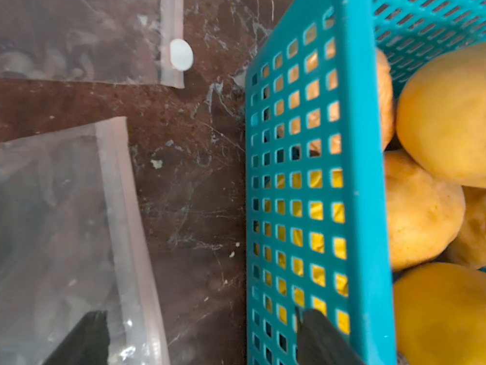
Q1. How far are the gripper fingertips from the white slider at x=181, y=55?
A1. ~12 cm

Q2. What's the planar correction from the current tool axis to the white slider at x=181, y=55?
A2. left: 1 cm / up: 5 cm

